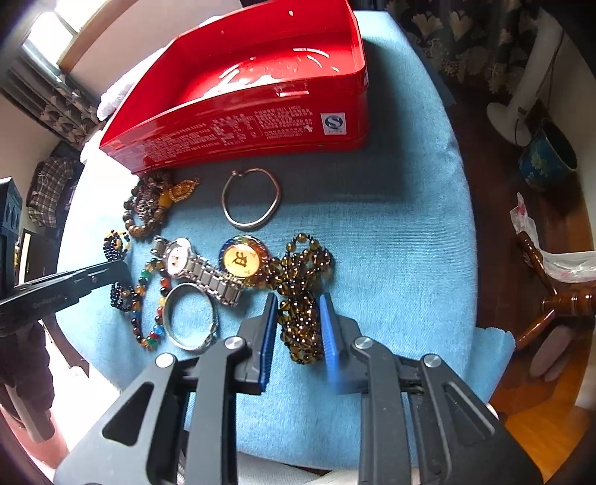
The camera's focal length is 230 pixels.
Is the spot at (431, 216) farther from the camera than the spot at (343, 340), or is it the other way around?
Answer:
the spot at (431, 216)
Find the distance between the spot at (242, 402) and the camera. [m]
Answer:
0.121m
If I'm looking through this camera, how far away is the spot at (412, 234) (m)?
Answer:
0.126m
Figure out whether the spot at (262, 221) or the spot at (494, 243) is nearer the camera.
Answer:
the spot at (262, 221)
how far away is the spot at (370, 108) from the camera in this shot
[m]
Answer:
0.156m
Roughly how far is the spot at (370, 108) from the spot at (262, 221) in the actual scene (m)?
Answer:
0.126m
